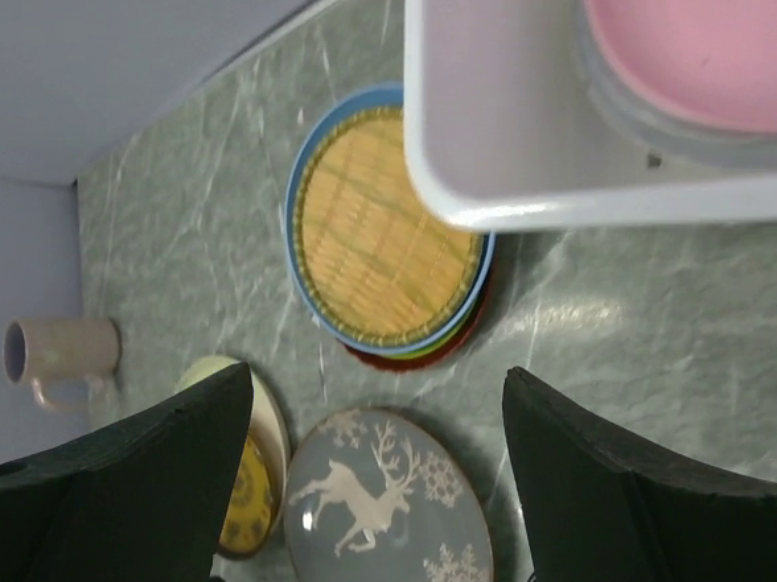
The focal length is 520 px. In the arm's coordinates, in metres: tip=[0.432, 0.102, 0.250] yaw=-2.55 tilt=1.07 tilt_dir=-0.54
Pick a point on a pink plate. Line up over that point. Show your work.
Pink plate: pixel (712, 60)
Spot straight below the gripper: (610, 354)
Offset right in the image ≈ 0.067 m
Offset up in the image ≈ 0.145 m
Image right, in the arm's axes = (cos(yaw), sin(yaw)) = (cos(-2.55), sin(-2.55)) = (-0.830, -0.558)
Image up, in the arm's axes = (-sin(yaw), cos(yaw)) = (0.558, -0.830)
Move = offset right × image right + offset up × image up = 0.067 × (-0.830, -0.558) + 0.145 × (0.558, -0.830) = (0.025, -0.158) m
Target = tip + move = (0.432, 0.102) + (0.025, -0.158) = (0.457, -0.056) m
Length of the move = √(0.025² + (-0.158)²) = 0.160 m
Lined up to begin with (within 0.02 m)? 0.160 ≥ 0.02, so no
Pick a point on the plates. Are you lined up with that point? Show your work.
Plates: pixel (379, 469)
Spot straight below the gripper: (610, 354)
Offset right in the image ≈ -0.182 m
Offset up in the image ≈ -0.099 m
Image right, in the arm's axes = (cos(yaw), sin(yaw)) = (cos(-2.55), sin(-2.55)) = (-0.830, -0.558)
Image up, in the arm's axes = (-sin(yaw), cos(yaw)) = (0.558, -0.830)
Move = offset right × image right + offset up × image up = -0.182 × (-0.830, -0.558) + (-0.099) × (0.558, -0.830) = (0.096, 0.184) m
Target = tip + move = (0.432, 0.102) + (0.096, 0.184) = (0.528, 0.286) m
Length of the move = √(0.096² + 0.184²) = 0.208 m
Lined up (within 0.02 m)? 0.208 ≥ 0.02, so no
